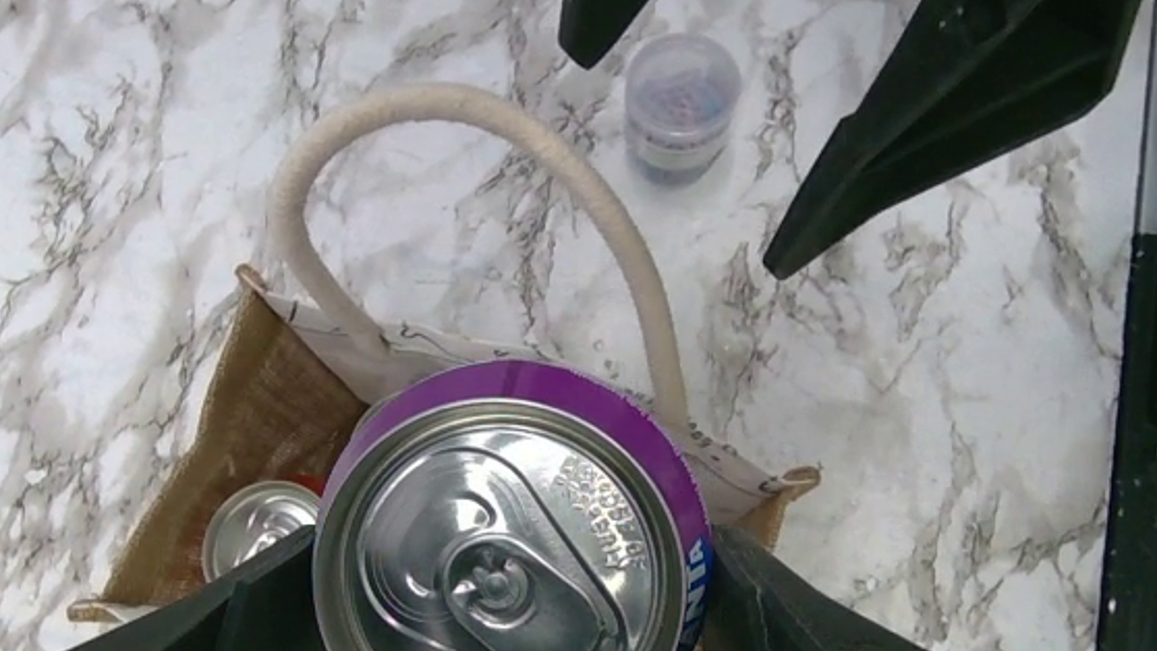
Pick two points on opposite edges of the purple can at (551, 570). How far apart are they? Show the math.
Actual span ≈ 5.6 cm
Edge pixels: (317, 539), (703, 591)
Apparent span = √((703 − 317)² + (591 − 539)²) = 389 px
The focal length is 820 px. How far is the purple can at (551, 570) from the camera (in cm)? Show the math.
Distance = focal length × actual span / apparent span = 820 × 5.6 / 389 = 11.8 cm
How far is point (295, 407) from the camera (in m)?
0.357
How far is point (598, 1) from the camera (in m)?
0.218
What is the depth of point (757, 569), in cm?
11.8
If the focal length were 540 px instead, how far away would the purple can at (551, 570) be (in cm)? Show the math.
Distance = focal length × actual span / apparent span = 540 × 5.6 / 389 = 7.8 cm
